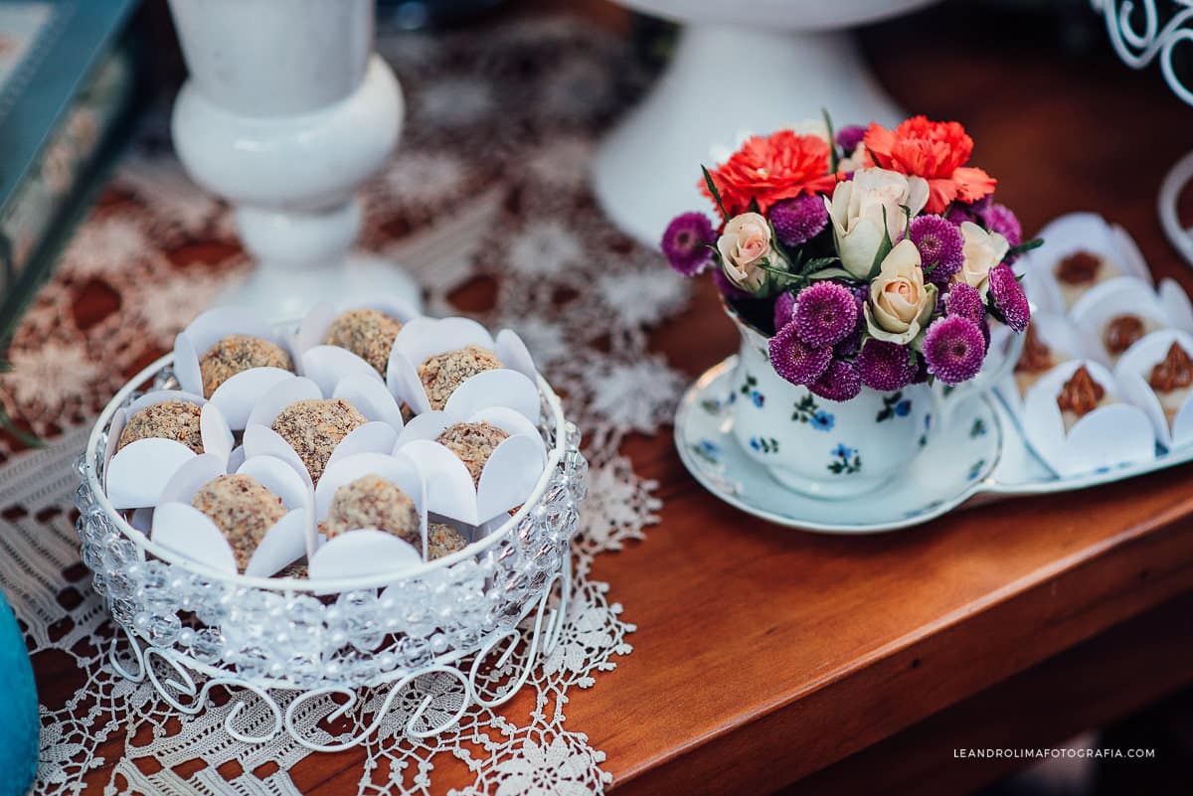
1. How wide is the white metal basket, so I know how far to open the claw?
around 6.8in
2. How wide is the scalloped paper cup located at <209, 537>, so I know how far to open the claw?
around 2.3in
3. How wide is the flower arrangement, so I know how far to open the claw?
around 5.6in
4. Camera distance of the flower arrangement?
around 27.6in
5. Which is bigger, the matching saucer or the white paper candy wrapper located at <311, 391>?
the matching saucer
